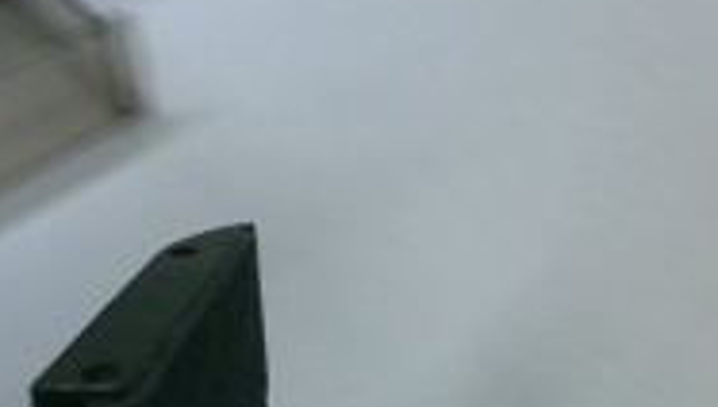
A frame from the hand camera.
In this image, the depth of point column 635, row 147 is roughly 8 inches.
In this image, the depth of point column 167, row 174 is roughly 8 inches.
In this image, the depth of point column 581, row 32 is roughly 10 inches.
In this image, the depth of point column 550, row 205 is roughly 8 inches.
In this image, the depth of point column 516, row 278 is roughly 7 inches.
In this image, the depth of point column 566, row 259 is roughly 8 inches.
